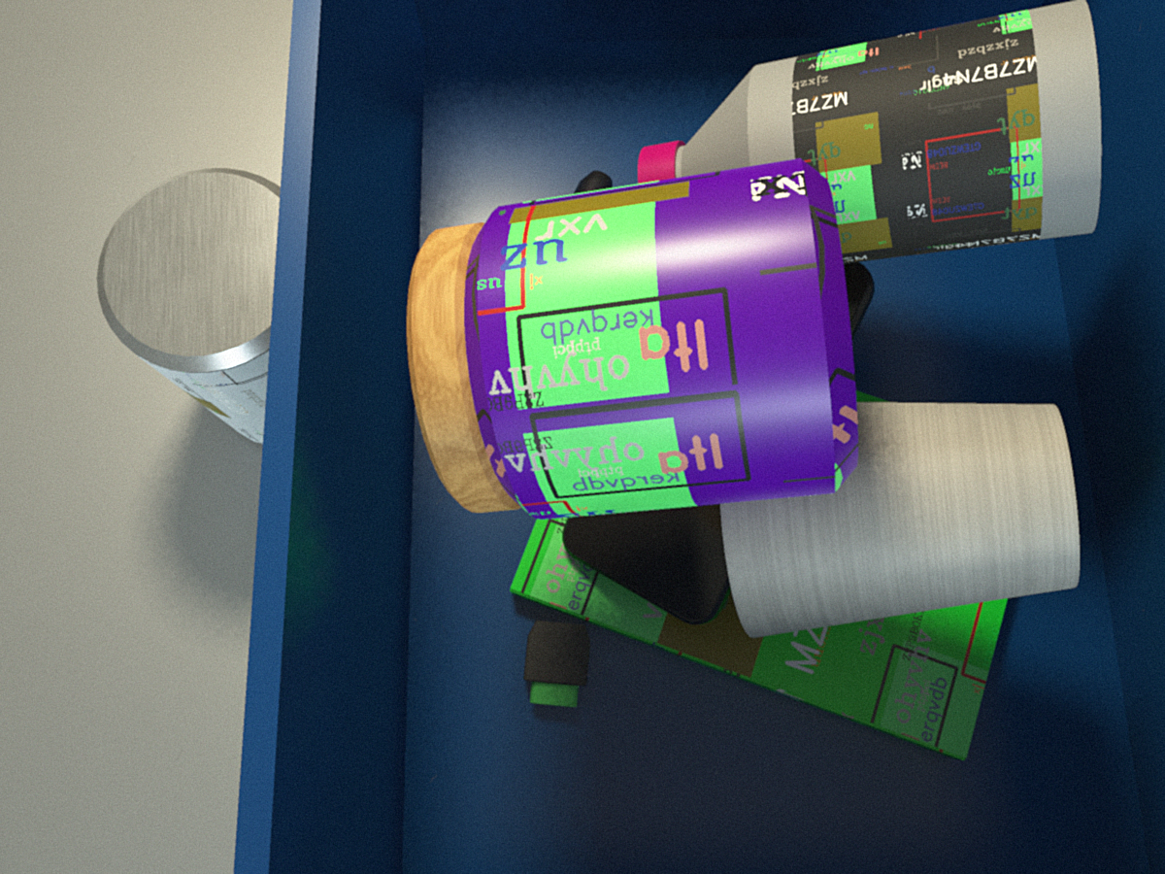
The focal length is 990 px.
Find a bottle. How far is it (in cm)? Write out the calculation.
Pixel: (926, 133)
Endpoints: (638, 174), (1100, 114)
Apparent size = √((1100 − 638)² + (174 − 114)²) = 466 px
Actual size ≈ 14.1 cm
Depth = focal length × actual size ÷ apparent size = 990 × 14.1 ÷ 466 = 30.0 cm
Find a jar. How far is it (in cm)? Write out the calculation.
Pixel: (639, 347)
Endpoints: (409, 371), (848, 322)
Apparent size = √((848 − 409)² + (371 − 322)²) = 442 px
Actual size ≈ 10.2 cm
Depth = focal length × actual size ÷ apparent size = 990 × 10.2 ÷ 442 = 22.8 cm
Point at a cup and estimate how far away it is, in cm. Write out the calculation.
Pixel: (914, 521)
Endpoints: (722, 532), (1072, 478)
Apparent size = √((1072 − 722)² + (532 − 478)²) = 354 px
Actual size ≈ 9.5 cm
Depth = focal length × actual size ÷ apparent size = 990 × 9.5 ÷ 354 = 26.6 cm
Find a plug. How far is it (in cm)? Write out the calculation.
Pixel: (556, 662)
Endpoints: (553, 704), (560, 622)
Apparent size = √((560 − 553)² + (704 − 622)²) = 82 px
Actual size ≈ 3.1 cm
Depth = focal length × actual size ÷ apparent size = 990 × 3.1 ÷ 82 = 37.4 cm
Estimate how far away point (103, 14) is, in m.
0.481
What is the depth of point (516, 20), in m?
0.455
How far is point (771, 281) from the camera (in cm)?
21.7
